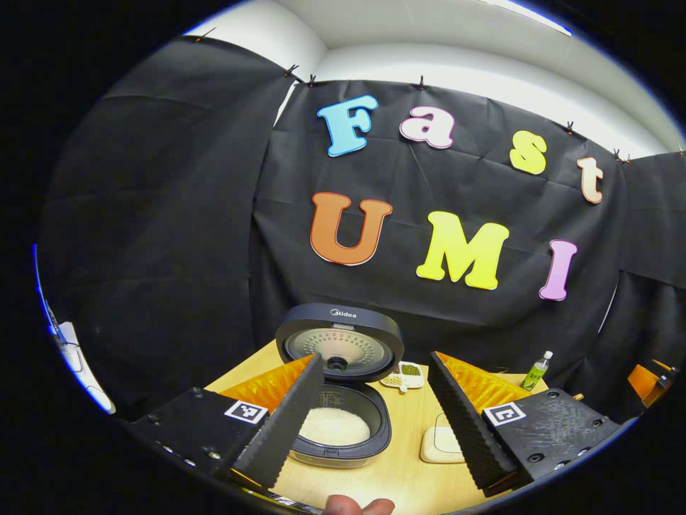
Given the cooker @ (340, 429) and the spot at pixel (351, 238), the farther one from the lens is the spot at pixel (351, 238).
Measured from the camera, the closer of the spot at pixel (416, 396) and the spot at pixel (514, 335) is the spot at pixel (416, 396).
The photo places the spot at pixel (311, 224) at a depth of 36.2 inches.
The camera sees the spot at pixel (346, 363) at a depth of 15.6 inches.
